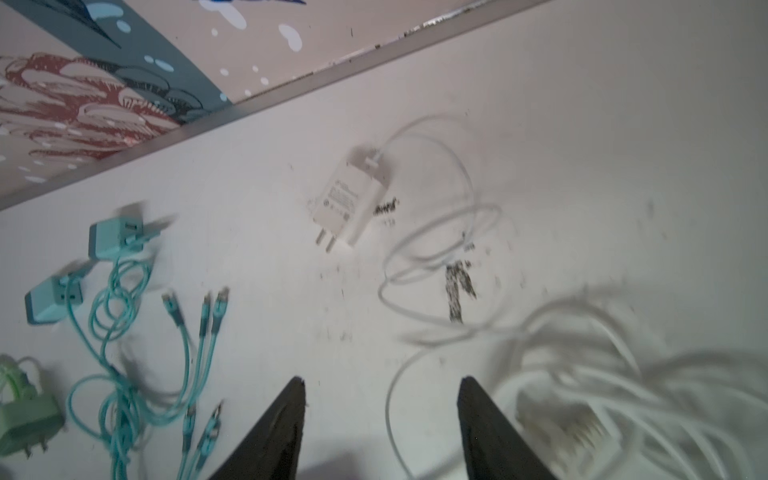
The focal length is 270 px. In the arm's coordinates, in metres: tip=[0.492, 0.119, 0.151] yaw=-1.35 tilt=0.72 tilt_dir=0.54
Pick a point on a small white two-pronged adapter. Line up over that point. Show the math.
Small white two-pronged adapter: pixel (349, 204)
Spot straight below the gripper: (424, 336)
Gap right in the image ≈ -0.056 m
Gap up in the image ≈ 0.104 m
Image right, in the arm's axes = (cos(yaw), sin(yaw)) = (cos(-1.35), sin(-1.35)) = (0.219, -0.976)
Image up, in the arm's axes = (-sin(yaw), cos(yaw)) = (0.976, 0.219)
Move = gap right × image right + gap up × image up = -0.056 × (0.219, -0.976) + 0.104 × (0.976, 0.219) = (0.089, 0.077) m
Target = tip + move = (0.492, 0.119) + (0.089, 0.077) = (0.581, 0.196) m
Distance to move = √(0.089² + 0.077²) = 0.118 m
Lined up already (within 0.02 m)? 0.118 ≥ 0.02, so no
